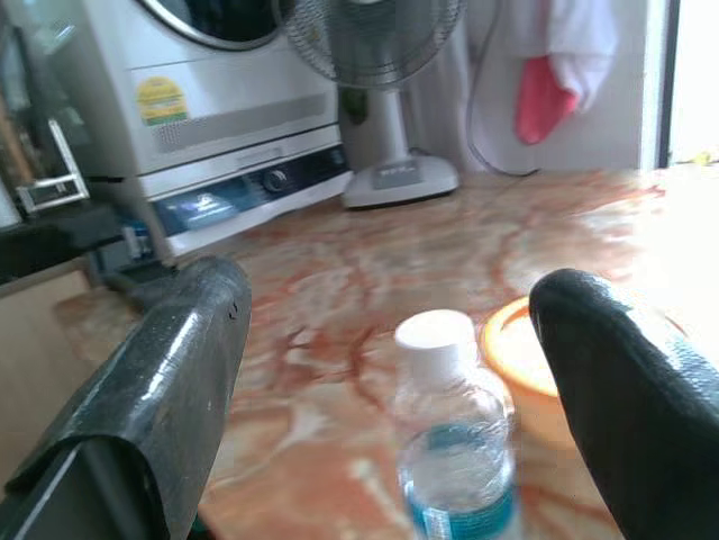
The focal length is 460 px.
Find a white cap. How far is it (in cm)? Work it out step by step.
Position in the image: (435, 340)
Endpoints: (403, 358), (474, 334)
Size in the image = √((474 - 403)² + (358 - 334)²) = 75 px
True size ≈ 2.9 cm
Distance from the camera = focal length × true size / size in the image = 460 × 2.9 / 75 = 17.8 cm
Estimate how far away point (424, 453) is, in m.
0.184
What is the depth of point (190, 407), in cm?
6.7
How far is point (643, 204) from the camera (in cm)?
64.9
